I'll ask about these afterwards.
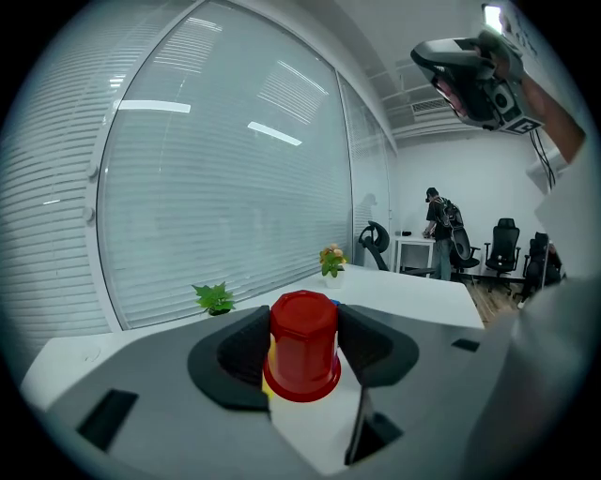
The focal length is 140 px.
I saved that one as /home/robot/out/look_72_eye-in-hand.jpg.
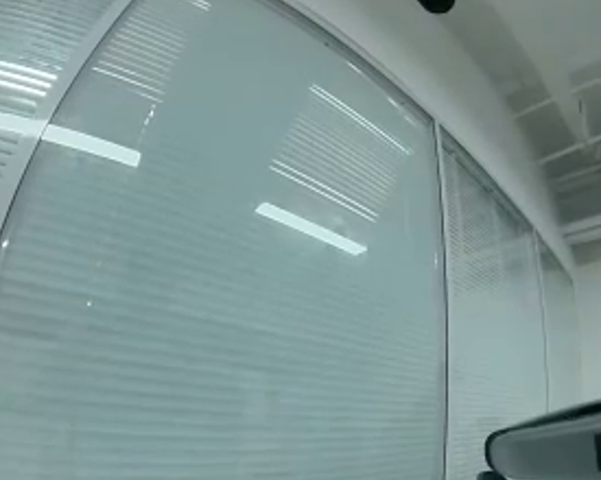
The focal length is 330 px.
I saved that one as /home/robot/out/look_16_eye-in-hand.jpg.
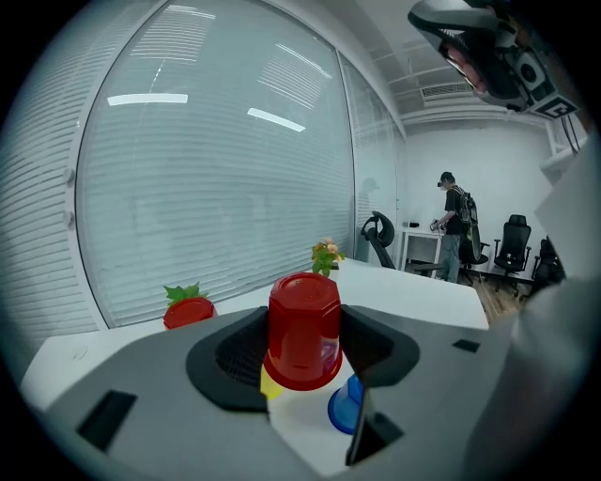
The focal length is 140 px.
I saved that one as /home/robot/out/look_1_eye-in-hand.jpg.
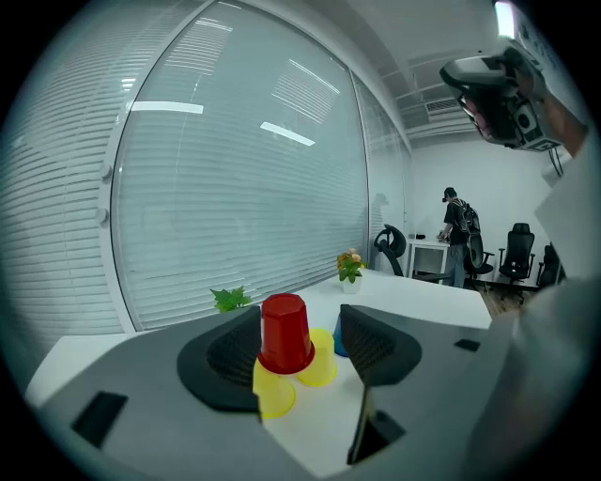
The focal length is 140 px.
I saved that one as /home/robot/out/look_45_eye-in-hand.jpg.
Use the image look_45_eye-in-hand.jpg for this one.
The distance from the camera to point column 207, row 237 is thirty-one centimetres.
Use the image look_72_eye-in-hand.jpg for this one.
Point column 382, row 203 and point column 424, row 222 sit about one hundred sixty-three centimetres from each other.
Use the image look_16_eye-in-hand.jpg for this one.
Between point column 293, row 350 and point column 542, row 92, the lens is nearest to point column 293, row 350.
